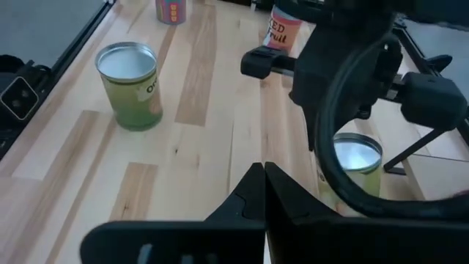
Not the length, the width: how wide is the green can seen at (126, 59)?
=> Around 6.3 centimeters, I'd say.
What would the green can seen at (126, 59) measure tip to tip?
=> It measures roughly 11.3 centimeters.
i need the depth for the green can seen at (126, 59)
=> That's 27.6 centimeters.
